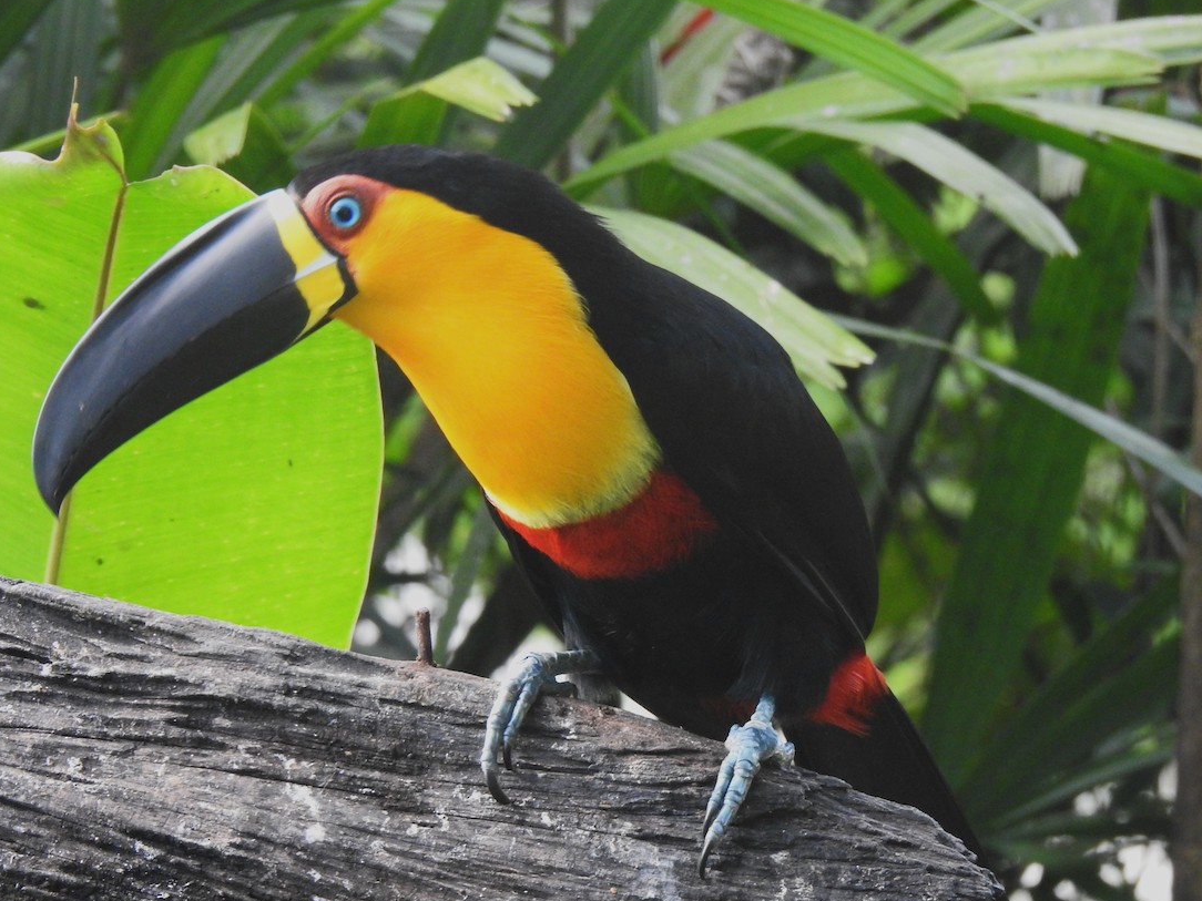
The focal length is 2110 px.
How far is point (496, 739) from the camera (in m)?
0.654
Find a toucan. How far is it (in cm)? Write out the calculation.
Location: (552, 444)
Edges: (206, 225), (971, 837)
Size in the image = √((971 - 206)² + (837 - 225)²) = 980 px
Physical size ≈ 33.0 cm
Depth = focal length · physical size / size in the image = 2110 · 33.0 / 980 = 71.1 cm
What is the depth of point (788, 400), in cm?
75.0
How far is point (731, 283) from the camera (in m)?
0.793
